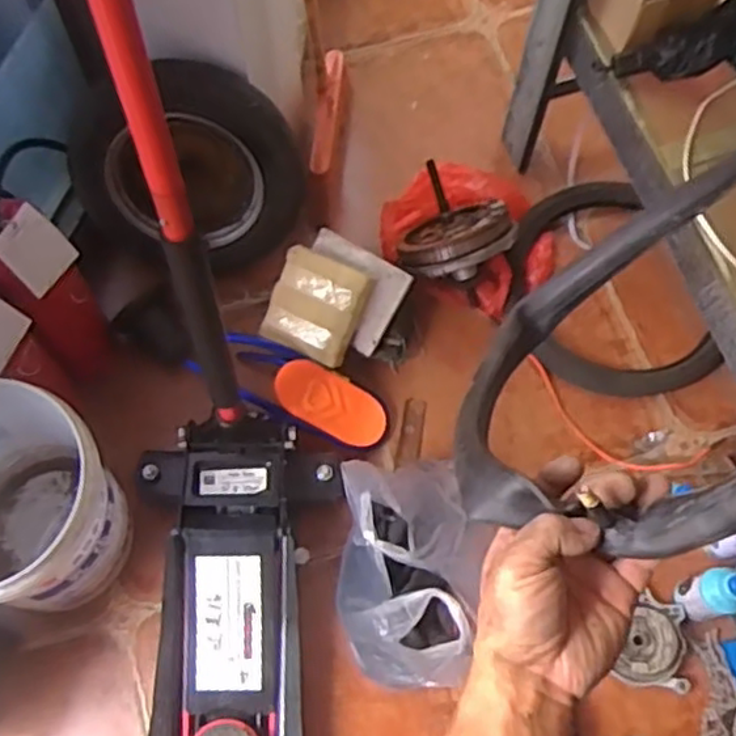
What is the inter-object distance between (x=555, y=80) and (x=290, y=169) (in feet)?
1.571

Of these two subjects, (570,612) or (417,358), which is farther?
(417,358)

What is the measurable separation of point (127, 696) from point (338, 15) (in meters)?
1.384

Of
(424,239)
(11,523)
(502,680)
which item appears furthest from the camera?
(424,239)

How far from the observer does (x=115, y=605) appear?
4.230 feet

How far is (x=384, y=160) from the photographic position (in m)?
1.635

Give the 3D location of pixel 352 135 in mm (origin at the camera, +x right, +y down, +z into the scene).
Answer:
(-31, -463, 1633)

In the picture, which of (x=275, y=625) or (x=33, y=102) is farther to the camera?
(x=33, y=102)

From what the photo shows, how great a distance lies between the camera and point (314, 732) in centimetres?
117.8

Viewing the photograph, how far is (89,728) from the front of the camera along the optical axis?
1245 mm

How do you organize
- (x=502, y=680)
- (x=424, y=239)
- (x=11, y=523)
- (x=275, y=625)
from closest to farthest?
(x=502, y=680) → (x=275, y=625) → (x=11, y=523) → (x=424, y=239)

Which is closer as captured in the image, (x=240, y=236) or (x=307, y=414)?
(x=307, y=414)

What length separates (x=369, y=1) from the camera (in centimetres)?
174.8

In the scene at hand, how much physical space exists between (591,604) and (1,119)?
1.206 meters

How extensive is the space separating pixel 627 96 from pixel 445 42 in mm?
613

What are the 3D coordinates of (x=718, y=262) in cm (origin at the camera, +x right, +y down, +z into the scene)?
(45.9, -13.8, 108.9)

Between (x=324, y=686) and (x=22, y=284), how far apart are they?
74.5 centimetres

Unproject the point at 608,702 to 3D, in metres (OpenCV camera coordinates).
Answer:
(0.366, 0.511, 1.231)

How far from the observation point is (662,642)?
1.223 m

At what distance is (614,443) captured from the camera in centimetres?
138.7

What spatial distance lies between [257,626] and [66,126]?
86.7cm

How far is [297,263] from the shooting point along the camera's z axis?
132.0 cm

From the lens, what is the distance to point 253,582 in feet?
3.898
